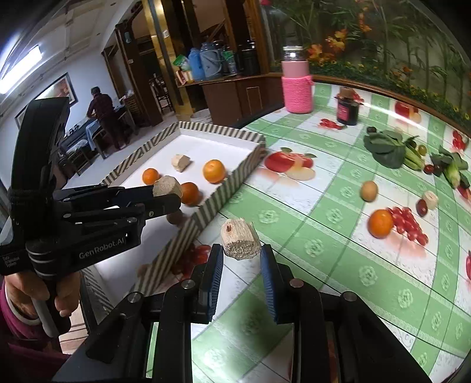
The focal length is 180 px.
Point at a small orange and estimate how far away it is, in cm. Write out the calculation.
Pixel: (213, 169)
Opposite edges: (204, 177), (224, 165)
Size in the image = √((224 - 204)² + (177 - 165)²) = 23 px
True size ≈ 3.2 cm
Distance from the camera = focal length × true size / size in the image = 180 × 3.2 / 23 = 25.0 cm
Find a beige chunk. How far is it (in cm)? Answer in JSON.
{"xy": [241, 242], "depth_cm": 11.0}
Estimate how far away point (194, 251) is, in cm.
19.9
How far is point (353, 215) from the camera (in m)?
0.190
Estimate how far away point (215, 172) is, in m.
0.250
